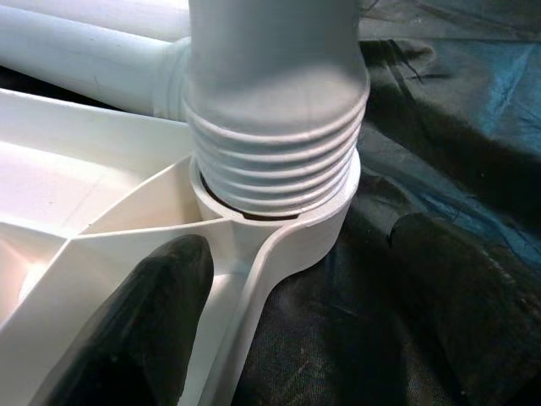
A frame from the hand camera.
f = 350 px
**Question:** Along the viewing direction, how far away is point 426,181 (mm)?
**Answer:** 165 mm

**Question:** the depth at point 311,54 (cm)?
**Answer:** 7.2 cm

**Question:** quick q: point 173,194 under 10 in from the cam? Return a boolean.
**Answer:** true

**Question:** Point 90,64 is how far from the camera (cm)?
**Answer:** 17.2 cm

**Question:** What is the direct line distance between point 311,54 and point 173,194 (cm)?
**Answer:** 7.8 cm

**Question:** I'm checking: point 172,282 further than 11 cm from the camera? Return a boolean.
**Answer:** false

